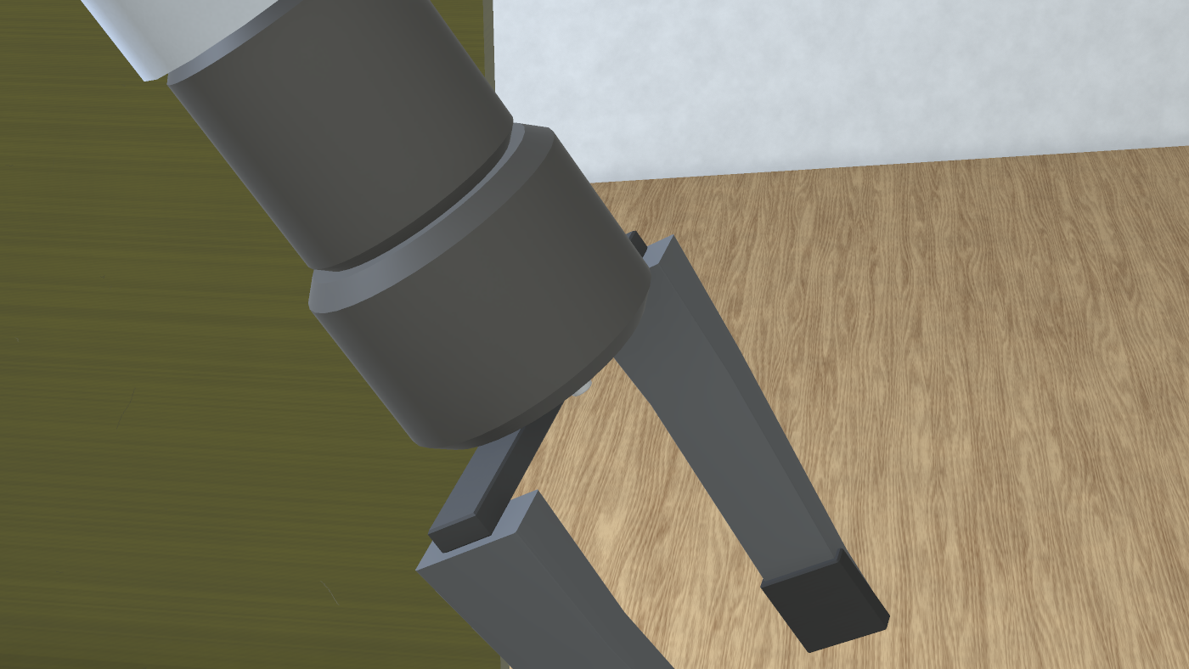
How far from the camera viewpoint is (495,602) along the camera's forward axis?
1.260ft

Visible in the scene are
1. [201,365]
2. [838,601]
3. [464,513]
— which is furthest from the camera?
[201,365]

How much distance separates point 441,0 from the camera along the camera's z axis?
736 mm

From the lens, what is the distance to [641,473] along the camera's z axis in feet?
8.534

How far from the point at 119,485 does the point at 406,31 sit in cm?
50.3

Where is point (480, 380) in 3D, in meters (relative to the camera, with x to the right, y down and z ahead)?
(-0.023, 0.009, 0.387)

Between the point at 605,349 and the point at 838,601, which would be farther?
the point at 838,601

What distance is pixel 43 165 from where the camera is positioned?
2.572 ft

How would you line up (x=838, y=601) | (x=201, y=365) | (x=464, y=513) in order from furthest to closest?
(x=201, y=365)
(x=838, y=601)
(x=464, y=513)

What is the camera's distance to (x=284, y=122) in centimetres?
37.3

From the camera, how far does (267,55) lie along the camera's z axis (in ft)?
1.204

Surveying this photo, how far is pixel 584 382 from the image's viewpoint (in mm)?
395

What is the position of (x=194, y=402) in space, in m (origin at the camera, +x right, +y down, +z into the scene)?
(-0.169, 0.029, 0.815)

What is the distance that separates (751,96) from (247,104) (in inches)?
136.52

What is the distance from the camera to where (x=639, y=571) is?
2350mm

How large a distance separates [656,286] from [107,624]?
1.613 feet

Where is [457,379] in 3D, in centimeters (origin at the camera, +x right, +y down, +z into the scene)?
(-2.7, 0.9, 38.8)

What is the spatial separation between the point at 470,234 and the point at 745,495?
128 mm

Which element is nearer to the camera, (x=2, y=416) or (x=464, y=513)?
(x=464, y=513)

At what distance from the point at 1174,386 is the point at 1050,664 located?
84.3 centimetres

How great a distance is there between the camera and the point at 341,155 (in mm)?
375

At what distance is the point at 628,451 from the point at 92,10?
2.302 m
